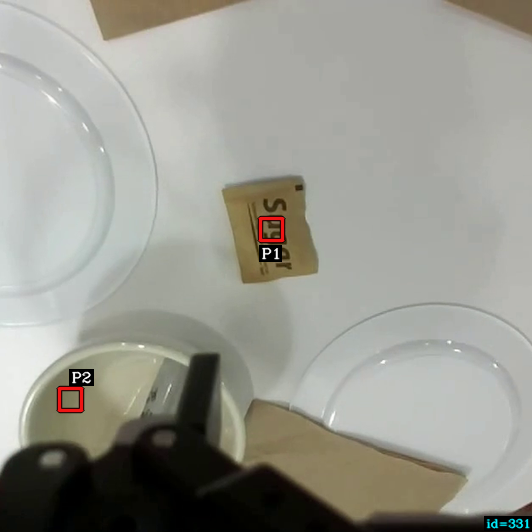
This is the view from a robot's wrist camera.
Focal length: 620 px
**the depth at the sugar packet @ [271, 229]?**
About 378 millimetres

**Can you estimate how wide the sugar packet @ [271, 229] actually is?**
About 46 millimetres

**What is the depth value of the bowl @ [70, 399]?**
About 369 millimetres

